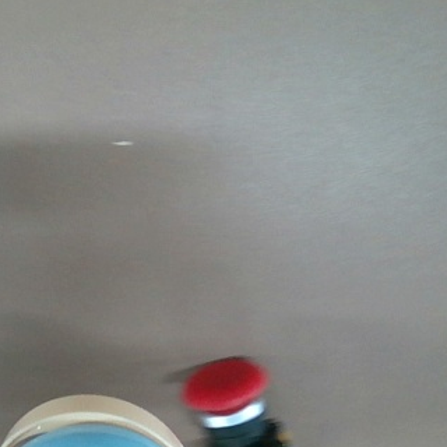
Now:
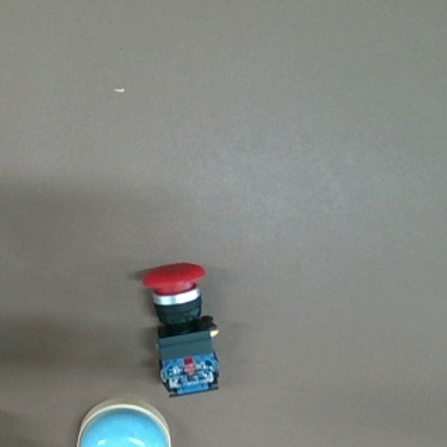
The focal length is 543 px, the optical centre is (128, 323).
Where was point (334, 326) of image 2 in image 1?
[444, 416]
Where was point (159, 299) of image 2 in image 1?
[212, 420]
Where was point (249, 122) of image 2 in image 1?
[306, 166]
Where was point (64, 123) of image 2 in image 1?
[57, 199]
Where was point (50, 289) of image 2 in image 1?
hidden
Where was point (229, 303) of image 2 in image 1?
[299, 401]
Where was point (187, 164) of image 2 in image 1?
[227, 232]
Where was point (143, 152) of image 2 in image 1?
[165, 224]
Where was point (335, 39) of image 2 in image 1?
[421, 35]
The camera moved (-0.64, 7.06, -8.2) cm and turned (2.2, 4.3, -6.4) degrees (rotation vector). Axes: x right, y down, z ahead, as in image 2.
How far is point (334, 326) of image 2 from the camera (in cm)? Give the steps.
Same point in image 1: (444, 416)
Lens distortion: small
Without the rotation = (444, 416) rotated by (-2.2, -4.3, 6.4) degrees = (381, 465)
Disparity in y = 465 - 326 = 139 px
Pixels from centre = 465 - 323 = 142 px
Depth = (focal length * move down - pixels from centre * move ahead) / disparity = (543 * 7.06 - 142 * (-8.2)) / 139 = (3833.58 - (-1164.4)) / 139 = 4997.98 / 139 = 36.0 cm
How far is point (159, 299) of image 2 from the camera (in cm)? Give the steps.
Same point in image 1: (212, 420)
Lens distortion: small
Without the rotation = (212, 420) rotated by (-2.2, -4.3, 6.4) degrees = (159, 447)
Disparity in y = 447 - 299 = 148 px
Pixels from centre = 447 - 323 = 124 px
Depth = (focal length * move down - pixels from centre * move ahead) / disparity = (543 * 7.06 - 124 * (-8.2)) / 148 = (3833.58 - (-1016.8)) / 148 = 4850.38 / 148 = 32.8 cm
